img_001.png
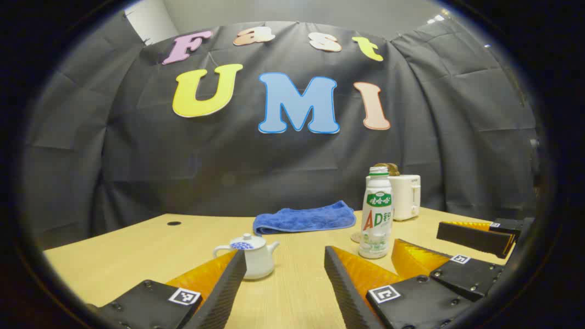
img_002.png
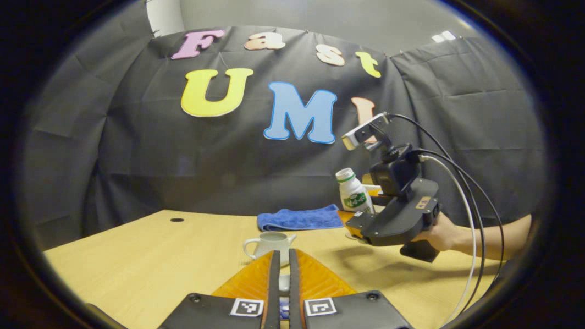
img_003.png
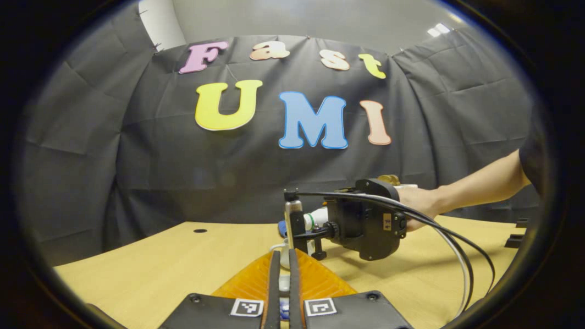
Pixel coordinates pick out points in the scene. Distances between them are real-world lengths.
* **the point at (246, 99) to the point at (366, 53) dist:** 102.9cm.
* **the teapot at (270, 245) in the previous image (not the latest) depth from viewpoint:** 30.4cm.
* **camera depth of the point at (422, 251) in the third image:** 31.6cm.
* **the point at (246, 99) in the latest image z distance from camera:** 81.5cm.
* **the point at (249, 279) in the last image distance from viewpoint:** 8.3cm.
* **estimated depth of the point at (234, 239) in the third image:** 53.8cm.
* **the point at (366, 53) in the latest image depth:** 100.6cm.
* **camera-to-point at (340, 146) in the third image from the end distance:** 76.4cm.
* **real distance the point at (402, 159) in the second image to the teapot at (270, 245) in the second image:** 28.4cm.
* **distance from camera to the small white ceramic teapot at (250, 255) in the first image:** 24.5cm.
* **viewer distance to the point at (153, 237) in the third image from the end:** 36.8cm.
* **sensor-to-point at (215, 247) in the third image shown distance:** 45.1cm.
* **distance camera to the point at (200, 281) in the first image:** 7.3cm.
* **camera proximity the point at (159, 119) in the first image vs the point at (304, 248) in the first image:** The point at (304, 248) in the first image.
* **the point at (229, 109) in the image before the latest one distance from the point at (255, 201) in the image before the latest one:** 48.5cm.
